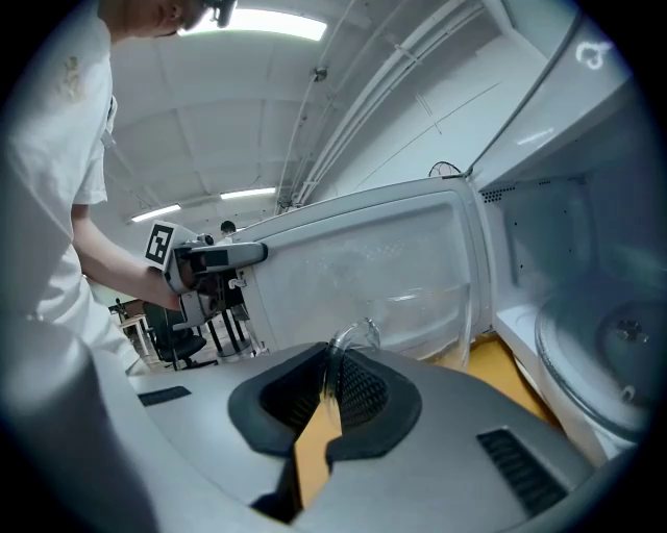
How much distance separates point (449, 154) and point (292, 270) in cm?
202.8

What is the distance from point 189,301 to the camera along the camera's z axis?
17.3 cm

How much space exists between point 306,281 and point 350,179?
10.564 ft

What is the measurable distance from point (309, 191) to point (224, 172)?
204.6 centimetres

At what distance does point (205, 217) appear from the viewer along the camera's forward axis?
3.873m

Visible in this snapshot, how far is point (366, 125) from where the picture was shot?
2.108 m

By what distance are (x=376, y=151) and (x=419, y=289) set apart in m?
2.721

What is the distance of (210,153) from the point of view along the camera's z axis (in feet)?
7.237

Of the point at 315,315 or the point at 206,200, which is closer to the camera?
the point at 315,315

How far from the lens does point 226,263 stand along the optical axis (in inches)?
6.86

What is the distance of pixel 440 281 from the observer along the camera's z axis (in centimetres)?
18.3

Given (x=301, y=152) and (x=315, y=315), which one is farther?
(x=301, y=152)

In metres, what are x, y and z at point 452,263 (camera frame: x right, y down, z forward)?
(0.164, 0.001, 0.179)

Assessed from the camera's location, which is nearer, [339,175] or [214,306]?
[214,306]

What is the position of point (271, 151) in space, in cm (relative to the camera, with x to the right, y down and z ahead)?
(-121.5, -232.8, 277.0)

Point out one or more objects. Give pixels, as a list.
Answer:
- glass turntable (611, 359)

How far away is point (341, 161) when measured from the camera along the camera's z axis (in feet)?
9.906

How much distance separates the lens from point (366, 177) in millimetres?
2500
